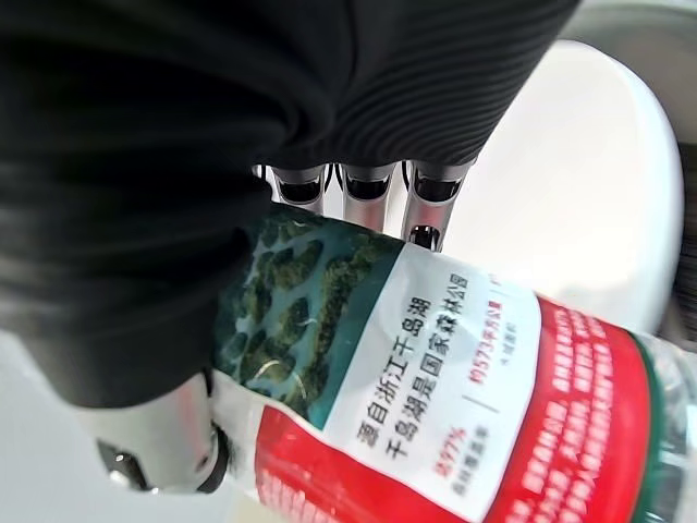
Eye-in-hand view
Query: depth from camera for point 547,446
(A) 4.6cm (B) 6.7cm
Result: (B)
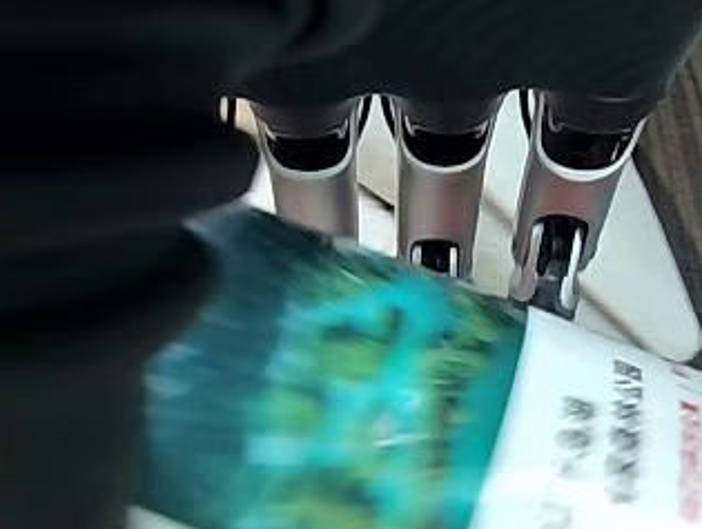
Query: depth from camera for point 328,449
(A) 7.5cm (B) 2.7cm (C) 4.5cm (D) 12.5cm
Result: (A)
